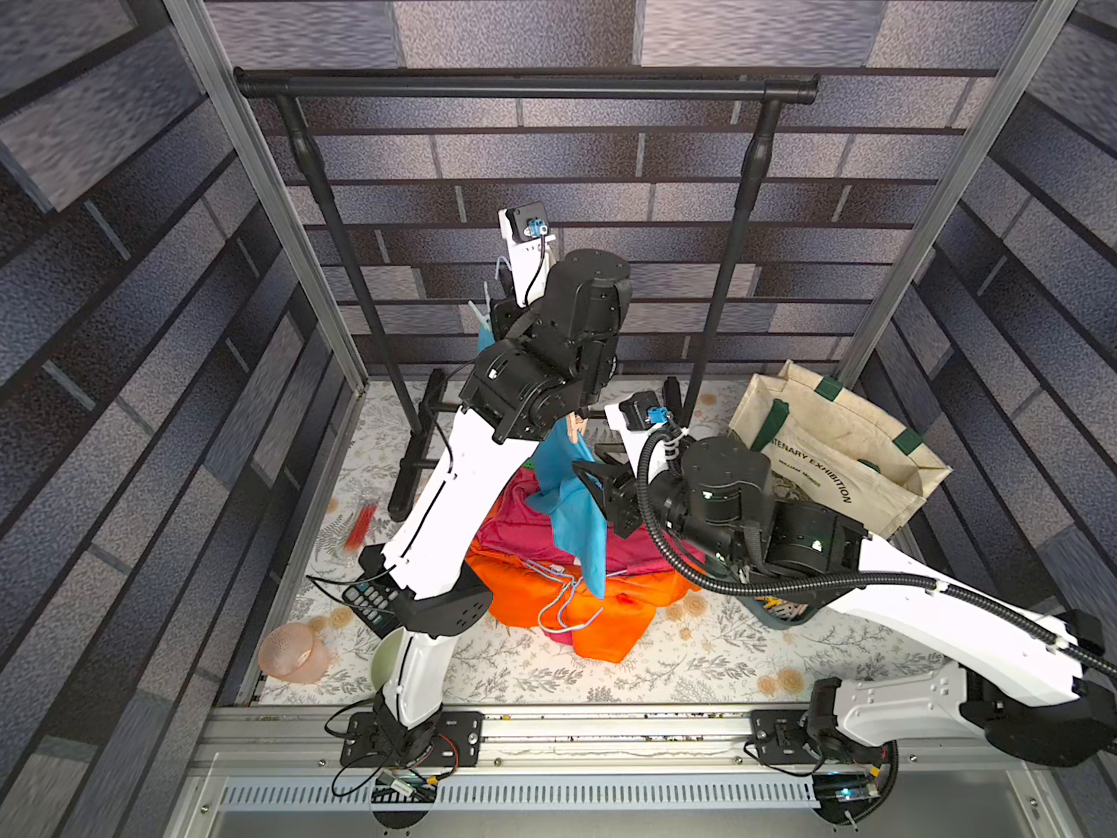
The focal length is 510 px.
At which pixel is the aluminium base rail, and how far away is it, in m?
(557, 759), 0.746 m
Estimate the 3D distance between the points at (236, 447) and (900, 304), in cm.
129.5
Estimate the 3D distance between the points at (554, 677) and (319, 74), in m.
0.997
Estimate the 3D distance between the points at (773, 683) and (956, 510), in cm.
45.7
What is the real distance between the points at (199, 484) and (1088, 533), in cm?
123.4
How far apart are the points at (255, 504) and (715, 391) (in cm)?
97.9
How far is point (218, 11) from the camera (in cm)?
72.7
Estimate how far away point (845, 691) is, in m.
0.647
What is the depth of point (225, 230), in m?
0.802
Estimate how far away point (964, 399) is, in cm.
88.5
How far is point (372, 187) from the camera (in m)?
0.917
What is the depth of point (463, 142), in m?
0.861
